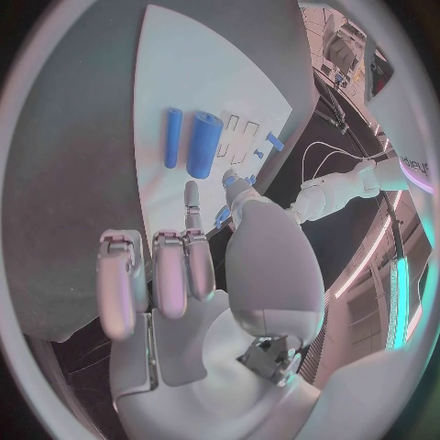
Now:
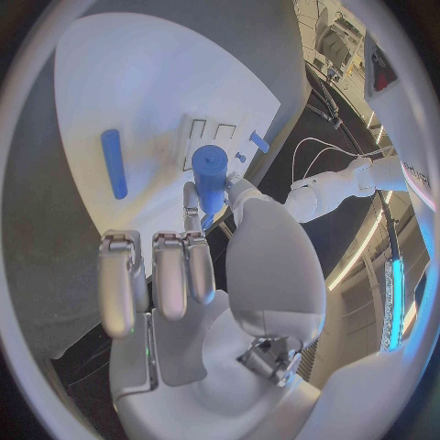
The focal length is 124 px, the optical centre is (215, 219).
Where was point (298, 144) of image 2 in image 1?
[307, 147]
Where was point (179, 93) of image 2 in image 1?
[223, 93]
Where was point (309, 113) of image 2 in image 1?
[317, 118]
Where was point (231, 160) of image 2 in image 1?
[251, 156]
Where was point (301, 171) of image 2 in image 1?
[310, 172]
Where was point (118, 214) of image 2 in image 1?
[162, 186]
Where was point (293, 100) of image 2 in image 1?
[303, 105]
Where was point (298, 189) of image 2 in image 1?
[308, 188]
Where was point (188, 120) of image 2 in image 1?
[227, 115]
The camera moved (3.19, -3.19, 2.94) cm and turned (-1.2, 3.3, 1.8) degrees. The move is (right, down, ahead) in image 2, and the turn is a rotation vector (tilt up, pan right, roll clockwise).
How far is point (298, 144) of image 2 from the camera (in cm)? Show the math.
Match in image 1: (307, 147)
Lens distortion: too large to triangulate
Depth by eye ≈ 55.5 cm
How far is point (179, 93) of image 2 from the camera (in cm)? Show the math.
Match in image 1: (223, 93)
Lens distortion: too large to triangulate
Depth by eye ≈ 8.7 cm
